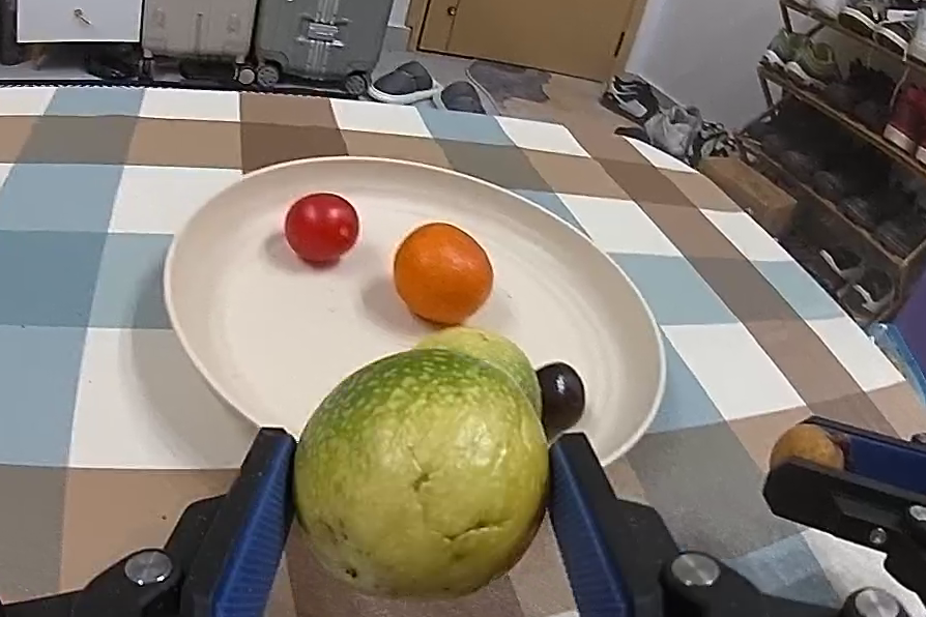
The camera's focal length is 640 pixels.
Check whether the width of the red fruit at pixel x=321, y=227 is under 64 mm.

yes

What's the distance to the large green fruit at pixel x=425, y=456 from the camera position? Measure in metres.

approx. 0.100 m

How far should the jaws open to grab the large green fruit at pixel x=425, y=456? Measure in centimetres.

approx. 4.6 cm

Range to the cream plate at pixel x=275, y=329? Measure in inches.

approx. 9.4 in

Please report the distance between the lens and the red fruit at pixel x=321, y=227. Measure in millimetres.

approx. 263 mm

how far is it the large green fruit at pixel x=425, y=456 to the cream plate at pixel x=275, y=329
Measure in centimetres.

approx. 15.0 cm

